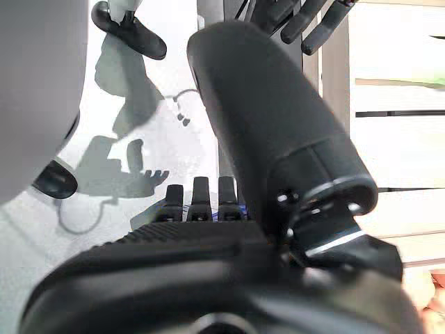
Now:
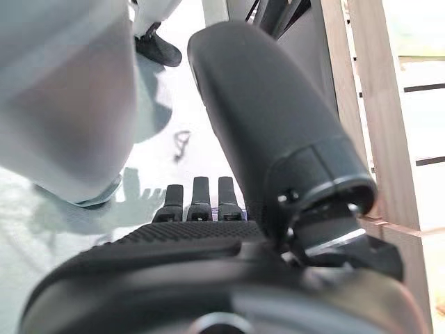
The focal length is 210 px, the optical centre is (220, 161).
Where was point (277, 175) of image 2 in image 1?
on the gripper
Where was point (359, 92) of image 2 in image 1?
hidden
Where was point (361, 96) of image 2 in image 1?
hidden
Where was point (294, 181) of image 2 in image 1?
on the gripper
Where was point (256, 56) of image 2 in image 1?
moved
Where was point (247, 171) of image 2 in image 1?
on the gripper
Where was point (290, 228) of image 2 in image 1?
on the gripper
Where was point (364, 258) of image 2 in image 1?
on the gripper
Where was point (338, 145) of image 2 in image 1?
on the gripper
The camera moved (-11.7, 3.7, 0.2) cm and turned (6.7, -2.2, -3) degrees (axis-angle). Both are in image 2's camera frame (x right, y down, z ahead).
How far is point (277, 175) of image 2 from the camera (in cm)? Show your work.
In image 1: it moves with the camera, so can't triangulate
Depth by eye: about 5.7 cm
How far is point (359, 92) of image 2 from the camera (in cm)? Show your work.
In image 1: hidden, so can't triangulate
Depth by eye: about 33.3 cm
